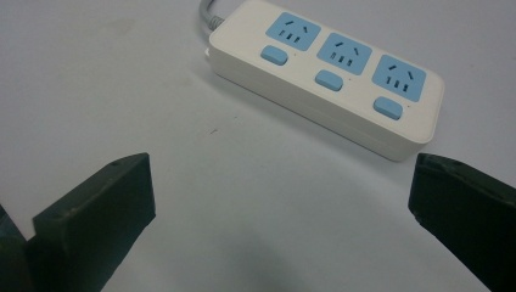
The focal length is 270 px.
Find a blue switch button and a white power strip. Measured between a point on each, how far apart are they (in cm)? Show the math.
Blue switch button: pixel (386, 106), depth ≈ 17.0 cm
White power strip: pixel (370, 95), depth ≈ 17.6 cm
Difference in the image plane ≈ 1.1 cm
Depth difference = 17.6 − 17.0 = 0.6 cm
Total distance = √(difference in the image plane² + depth difference²) = √(1.1² + 0.6²) = 1.3 cm
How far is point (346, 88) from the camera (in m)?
0.18
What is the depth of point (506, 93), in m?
0.23
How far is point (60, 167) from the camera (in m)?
0.17
